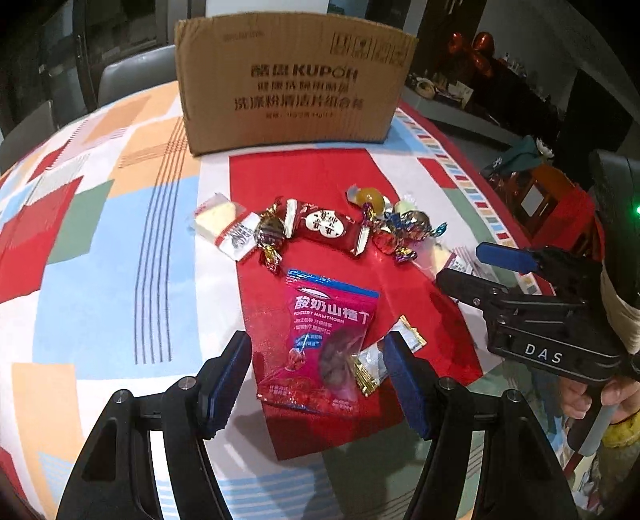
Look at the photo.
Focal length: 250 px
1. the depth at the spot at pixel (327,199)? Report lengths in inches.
I'd estimate 8.2 inches.
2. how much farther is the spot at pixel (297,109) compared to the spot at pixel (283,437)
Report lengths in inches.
Approximately 3.6 inches.
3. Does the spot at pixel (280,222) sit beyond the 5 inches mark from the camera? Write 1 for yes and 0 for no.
1
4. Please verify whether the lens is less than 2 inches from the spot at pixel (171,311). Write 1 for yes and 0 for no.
0
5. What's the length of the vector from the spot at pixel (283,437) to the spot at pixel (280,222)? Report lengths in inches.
Roughly 5.5 inches.
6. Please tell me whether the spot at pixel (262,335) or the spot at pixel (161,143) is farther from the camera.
The spot at pixel (161,143) is farther.
